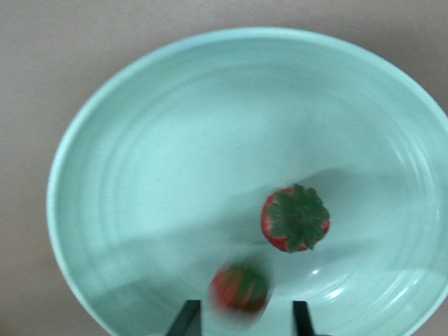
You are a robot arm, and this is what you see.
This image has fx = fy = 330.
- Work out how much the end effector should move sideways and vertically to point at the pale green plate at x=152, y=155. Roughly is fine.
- Go 2 inches to the left and 3 inches up.
